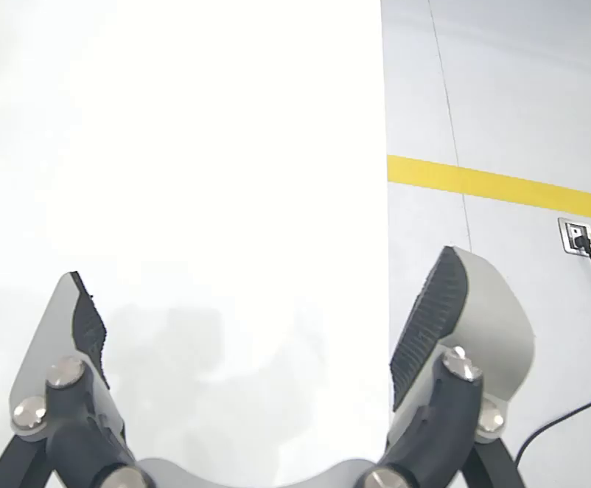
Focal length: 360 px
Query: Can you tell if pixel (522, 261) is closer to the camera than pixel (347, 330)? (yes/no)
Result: No.
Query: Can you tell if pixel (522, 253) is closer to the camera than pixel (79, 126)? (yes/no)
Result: No.
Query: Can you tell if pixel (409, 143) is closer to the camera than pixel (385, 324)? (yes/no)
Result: No.
